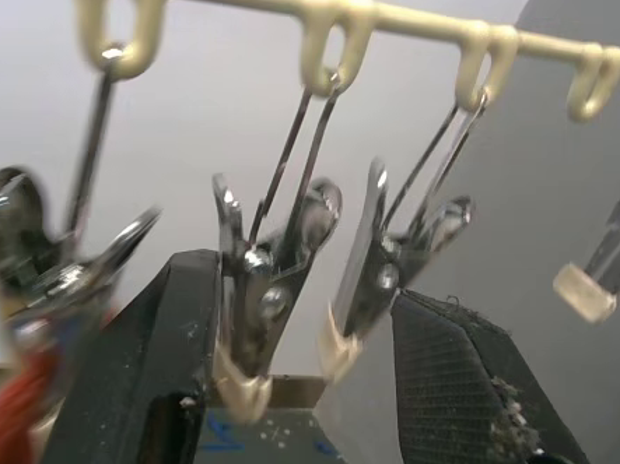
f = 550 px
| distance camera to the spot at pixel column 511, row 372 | 75 mm. |
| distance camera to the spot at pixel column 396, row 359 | 96 mm. |
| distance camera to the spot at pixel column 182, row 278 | 83 mm. |
